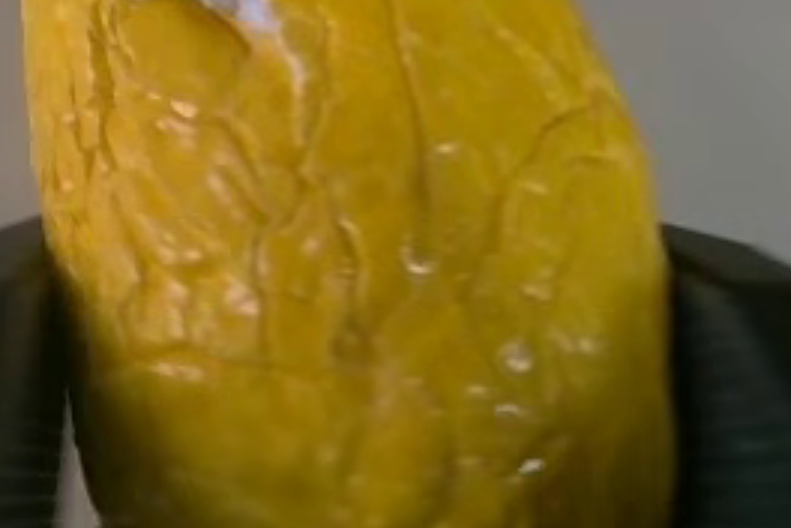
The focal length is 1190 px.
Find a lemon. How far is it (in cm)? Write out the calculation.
Pixel: (340, 157)
Opposite edges: (75, 312), (658, 222)
Size in the image = sqrt((658 - 75)^2 + (312 - 222)^2) = 590 px
Real size ≈ 4.0 cm
Distance from the camera = focal length * real size / size in the image = 1190 * 4.0 / 590 = 8.1 cm
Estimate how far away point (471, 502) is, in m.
0.071
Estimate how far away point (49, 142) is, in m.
0.087
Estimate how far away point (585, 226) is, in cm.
7.6
